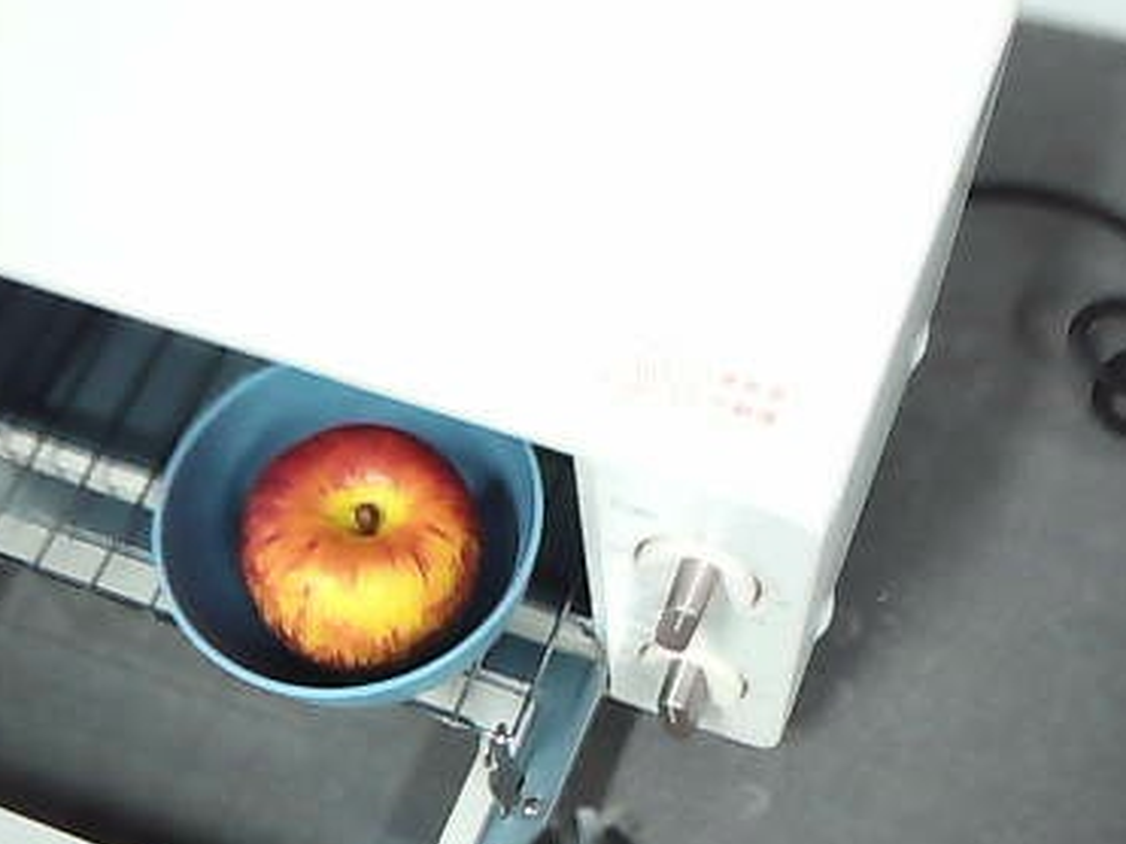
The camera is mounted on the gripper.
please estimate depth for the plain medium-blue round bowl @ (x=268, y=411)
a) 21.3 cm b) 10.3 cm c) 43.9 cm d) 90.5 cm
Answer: c
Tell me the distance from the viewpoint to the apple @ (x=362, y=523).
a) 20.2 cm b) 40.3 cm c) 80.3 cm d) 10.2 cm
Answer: b
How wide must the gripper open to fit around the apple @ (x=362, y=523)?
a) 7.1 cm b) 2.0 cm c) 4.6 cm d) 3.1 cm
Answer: a
